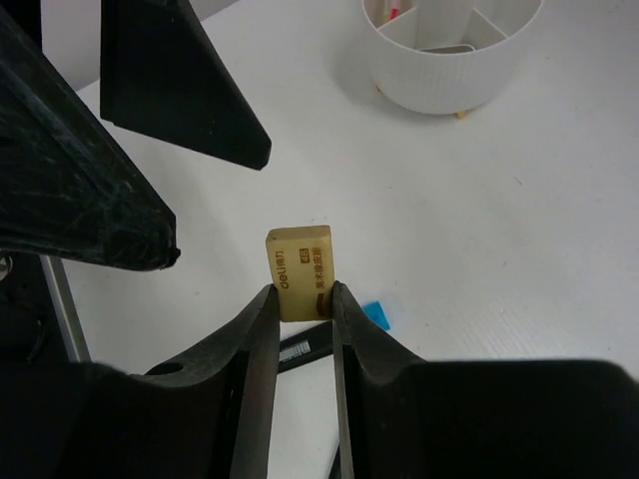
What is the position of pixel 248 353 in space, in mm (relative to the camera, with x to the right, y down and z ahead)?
(-15, 24, 83)

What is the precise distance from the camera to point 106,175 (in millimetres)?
74

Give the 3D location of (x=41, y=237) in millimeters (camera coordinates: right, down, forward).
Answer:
(-57, -1, 79)

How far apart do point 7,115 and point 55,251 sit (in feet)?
0.090

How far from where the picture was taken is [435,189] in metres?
0.367

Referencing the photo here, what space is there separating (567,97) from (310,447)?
15.63 inches

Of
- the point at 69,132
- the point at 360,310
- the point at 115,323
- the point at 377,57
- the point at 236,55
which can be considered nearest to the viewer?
the point at 69,132

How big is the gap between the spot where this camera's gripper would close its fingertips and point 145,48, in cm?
11.6

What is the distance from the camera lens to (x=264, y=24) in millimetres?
482

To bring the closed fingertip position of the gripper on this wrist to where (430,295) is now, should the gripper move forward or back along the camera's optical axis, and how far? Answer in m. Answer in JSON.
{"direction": "forward", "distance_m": 0.184}

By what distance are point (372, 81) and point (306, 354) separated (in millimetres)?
292

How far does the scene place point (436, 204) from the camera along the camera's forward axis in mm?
361

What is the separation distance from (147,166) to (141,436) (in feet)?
1.443

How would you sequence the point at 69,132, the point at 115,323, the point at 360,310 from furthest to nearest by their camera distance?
the point at 115,323 > the point at 360,310 > the point at 69,132

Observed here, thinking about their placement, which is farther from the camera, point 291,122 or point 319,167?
point 291,122

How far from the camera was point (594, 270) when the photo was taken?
12.54 inches

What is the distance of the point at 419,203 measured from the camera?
36.5 cm

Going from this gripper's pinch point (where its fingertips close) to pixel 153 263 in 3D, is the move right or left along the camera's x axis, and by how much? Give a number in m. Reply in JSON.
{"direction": "left", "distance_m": 0.030}

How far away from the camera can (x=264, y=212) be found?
38.9cm

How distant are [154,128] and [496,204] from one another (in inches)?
11.55

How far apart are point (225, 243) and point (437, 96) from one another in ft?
0.783

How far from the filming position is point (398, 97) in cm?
37.0

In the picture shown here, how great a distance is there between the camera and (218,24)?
495mm

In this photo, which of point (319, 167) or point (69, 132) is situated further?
point (319, 167)

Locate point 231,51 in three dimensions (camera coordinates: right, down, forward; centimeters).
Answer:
(-10.9, -23.1, 47.5)

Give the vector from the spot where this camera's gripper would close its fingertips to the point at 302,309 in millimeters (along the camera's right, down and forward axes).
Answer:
(-2, 5, -7)

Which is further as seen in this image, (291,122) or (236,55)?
(236,55)
